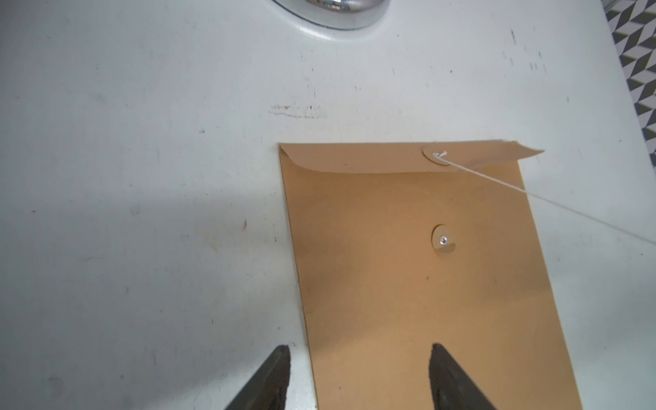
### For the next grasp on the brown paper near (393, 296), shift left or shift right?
Should be right.

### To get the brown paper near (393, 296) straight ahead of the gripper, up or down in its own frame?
It's down in the gripper's frame.

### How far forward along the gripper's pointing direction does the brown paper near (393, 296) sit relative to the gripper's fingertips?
66 millimeters.

